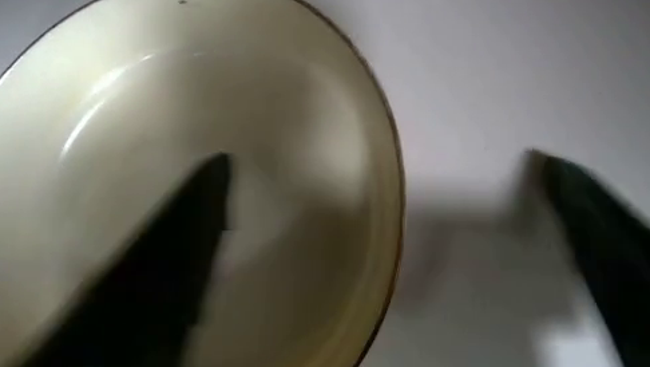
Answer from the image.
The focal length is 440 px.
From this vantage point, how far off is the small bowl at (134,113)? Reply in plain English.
Seen from the camera, the small bowl at (134,113) lies at a depth of 16.9 centimeters.
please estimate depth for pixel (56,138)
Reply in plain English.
Pixel (56,138) is at a depth of 17.2 centimeters.
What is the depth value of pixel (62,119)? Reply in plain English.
Seen from the camera, pixel (62,119) lies at a depth of 17.2 centimeters.
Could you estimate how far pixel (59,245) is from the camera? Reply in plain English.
The distance from the camera to pixel (59,245) is 16.6 centimeters.
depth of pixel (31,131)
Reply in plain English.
The camera sees pixel (31,131) at a depth of 17.0 centimeters.
